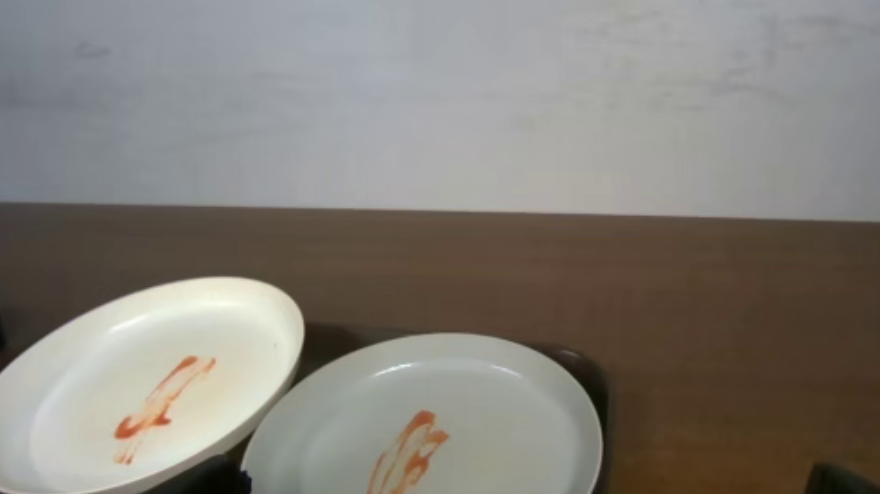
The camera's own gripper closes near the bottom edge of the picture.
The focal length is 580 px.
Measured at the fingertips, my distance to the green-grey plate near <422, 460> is 24.1 centimetres.
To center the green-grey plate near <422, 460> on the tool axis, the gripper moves 5.5 centimetres left and 15.5 centimetres down.
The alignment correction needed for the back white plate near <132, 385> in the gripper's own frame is 25.3 centimetres left and 14.9 centimetres down.
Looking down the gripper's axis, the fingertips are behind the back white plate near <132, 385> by 23.6 centimetres.
